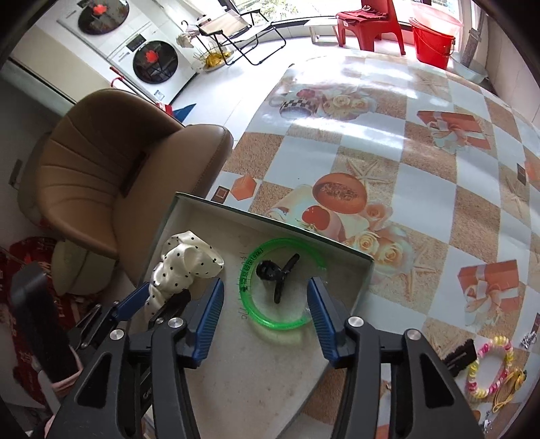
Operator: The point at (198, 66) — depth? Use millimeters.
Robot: 1635
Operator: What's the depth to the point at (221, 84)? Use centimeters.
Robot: 138.4
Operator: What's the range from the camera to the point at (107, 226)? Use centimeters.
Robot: 56.5
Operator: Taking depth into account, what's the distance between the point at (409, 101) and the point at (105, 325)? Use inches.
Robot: 15.7
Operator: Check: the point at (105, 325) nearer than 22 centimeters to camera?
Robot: Yes.
